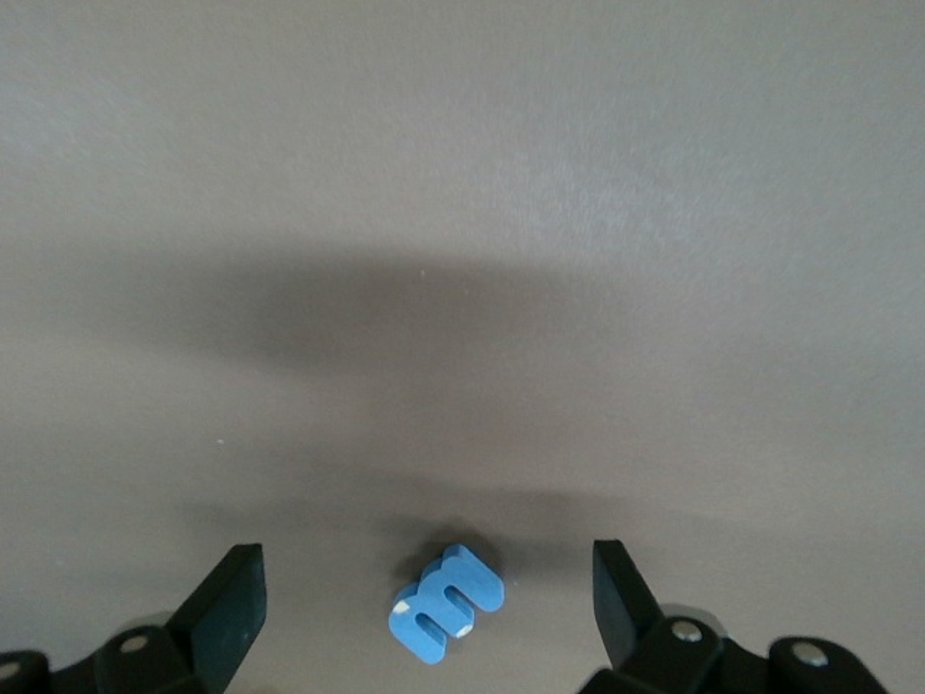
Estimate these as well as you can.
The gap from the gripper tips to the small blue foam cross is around 2.7 cm.
